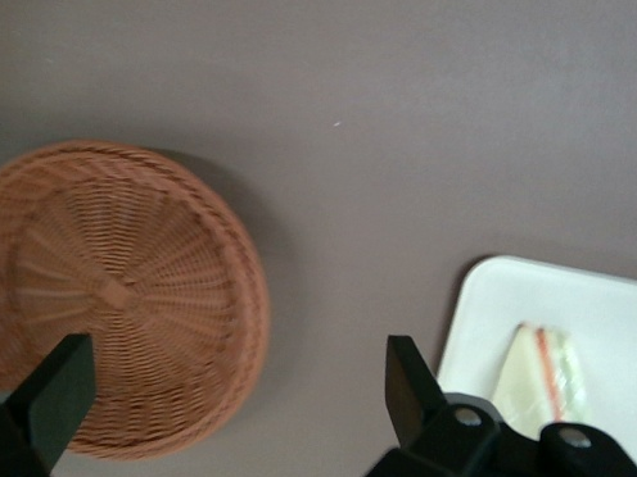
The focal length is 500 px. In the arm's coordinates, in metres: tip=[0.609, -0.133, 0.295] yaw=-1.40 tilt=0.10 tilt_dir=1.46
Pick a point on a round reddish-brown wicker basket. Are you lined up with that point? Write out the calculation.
Round reddish-brown wicker basket: pixel (99, 239)
Going straight down, the gripper lands at: (297, 194)
Error right in the image ~ -0.183 m
Error up in the image ~ -0.039 m
Image right, in the arm's axes = (cos(yaw), sin(yaw)) = (cos(-1.40), sin(-1.40)) = (0.170, -0.985)
Image up, in the arm's axes = (-sin(yaw), cos(yaw)) = (0.985, 0.170)
Move = error right * image right + error up * image up = -0.183 * (0.170, -0.985) + (-0.039) * (0.985, 0.170) = (-0.070, 0.174) m
New position = tip + move = (0.609, -0.133) + (-0.070, 0.174) = (0.539, 0.041) m
Length of the move = sqrt((-0.070)**2 + 0.174**2) = 0.188 m
Lined up (within 0.02 m)? 0.188 >= 0.02, so no
